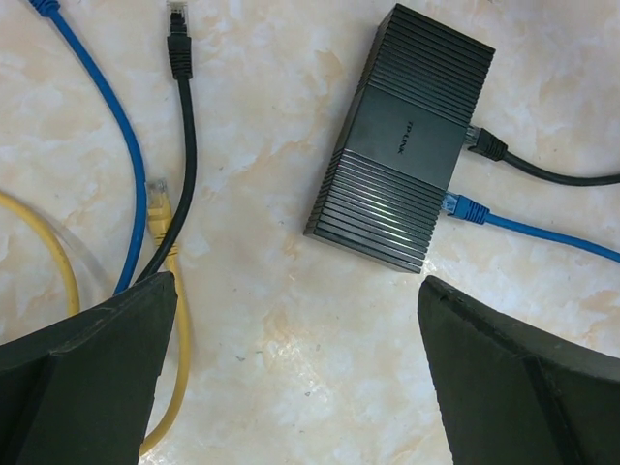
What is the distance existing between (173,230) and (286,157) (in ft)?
0.257

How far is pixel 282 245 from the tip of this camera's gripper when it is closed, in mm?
102

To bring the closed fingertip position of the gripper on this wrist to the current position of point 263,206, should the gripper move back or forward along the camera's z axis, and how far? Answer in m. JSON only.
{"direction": "forward", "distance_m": 0.099}

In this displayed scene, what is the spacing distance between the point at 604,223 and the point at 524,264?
0.067 meters

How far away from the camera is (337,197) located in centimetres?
22.9

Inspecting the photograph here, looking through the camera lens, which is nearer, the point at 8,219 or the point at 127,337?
the point at 127,337

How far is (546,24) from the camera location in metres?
0.283

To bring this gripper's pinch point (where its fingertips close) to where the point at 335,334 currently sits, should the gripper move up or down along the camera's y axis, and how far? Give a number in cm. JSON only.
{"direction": "down", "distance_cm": 4.3}

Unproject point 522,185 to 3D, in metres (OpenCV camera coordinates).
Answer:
(0.139, -0.031, 0.279)

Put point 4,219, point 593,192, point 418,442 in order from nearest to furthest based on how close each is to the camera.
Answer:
point 4,219
point 418,442
point 593,192

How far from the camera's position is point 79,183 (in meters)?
0.229

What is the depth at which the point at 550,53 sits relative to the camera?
28.4cm

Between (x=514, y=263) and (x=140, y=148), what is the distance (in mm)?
244

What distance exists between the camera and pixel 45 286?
0.225 metres

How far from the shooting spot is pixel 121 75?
234 mm

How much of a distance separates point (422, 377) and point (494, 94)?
0.616ft

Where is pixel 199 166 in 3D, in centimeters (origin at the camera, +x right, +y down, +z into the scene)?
(-6.5, -3.9, 24.1)

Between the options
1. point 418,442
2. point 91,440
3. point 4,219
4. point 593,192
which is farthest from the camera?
point 593,192

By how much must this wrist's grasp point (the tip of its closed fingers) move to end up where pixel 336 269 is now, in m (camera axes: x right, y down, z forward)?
(0.022, 0.003, 0.107)

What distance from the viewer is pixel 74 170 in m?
0.229

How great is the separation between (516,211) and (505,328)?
8.13 inches

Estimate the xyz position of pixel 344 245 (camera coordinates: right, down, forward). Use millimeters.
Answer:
(18, 7, 230)

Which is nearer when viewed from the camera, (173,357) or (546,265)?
(173,357)

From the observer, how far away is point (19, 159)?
8.79 inches

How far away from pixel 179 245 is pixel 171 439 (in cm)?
11.2

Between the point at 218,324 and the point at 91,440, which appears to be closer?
the point at 91,440

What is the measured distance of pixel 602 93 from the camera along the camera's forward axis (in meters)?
0.290
